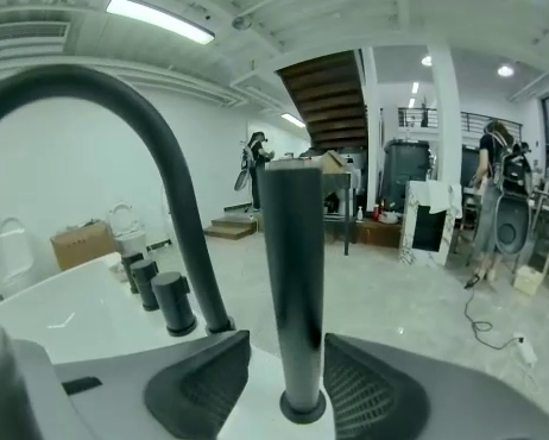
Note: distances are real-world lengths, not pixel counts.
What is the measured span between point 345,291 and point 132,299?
48.62 inches

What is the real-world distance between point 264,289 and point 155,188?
234.3 centimetres

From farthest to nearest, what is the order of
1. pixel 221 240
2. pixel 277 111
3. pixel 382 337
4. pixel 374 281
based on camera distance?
pixel 277 111
pixel 221 240
pixel 374 281
pixel 382 337

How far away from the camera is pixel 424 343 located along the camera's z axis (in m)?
0.60

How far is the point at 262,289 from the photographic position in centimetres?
131.6

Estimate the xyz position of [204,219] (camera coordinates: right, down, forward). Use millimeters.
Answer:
(-1316, -32, 3313)

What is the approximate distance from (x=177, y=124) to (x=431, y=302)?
3.89 m

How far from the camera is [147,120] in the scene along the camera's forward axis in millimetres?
105

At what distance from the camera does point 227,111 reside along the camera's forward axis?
3.52 meters

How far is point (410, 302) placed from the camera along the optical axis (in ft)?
3.03

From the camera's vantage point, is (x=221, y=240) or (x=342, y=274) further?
(x=221, y=240)

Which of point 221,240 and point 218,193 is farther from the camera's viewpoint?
point 218,193

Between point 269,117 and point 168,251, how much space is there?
13.583 ft

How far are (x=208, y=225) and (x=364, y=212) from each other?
2723 mm

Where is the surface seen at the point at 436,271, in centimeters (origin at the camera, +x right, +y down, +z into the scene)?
(147.4, 42.0, 121.5)

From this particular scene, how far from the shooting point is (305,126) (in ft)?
12.02

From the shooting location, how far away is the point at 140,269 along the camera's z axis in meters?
0.26

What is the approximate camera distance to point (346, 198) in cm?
167.3

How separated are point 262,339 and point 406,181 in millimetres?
2255

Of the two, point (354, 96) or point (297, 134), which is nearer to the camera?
point (354, 96)

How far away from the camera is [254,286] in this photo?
1368mm

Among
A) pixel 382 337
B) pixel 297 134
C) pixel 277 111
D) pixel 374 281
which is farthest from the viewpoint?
pixel 297 134

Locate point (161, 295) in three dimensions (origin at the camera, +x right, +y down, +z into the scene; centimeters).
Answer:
(-15.0, 9.3, 20.0)
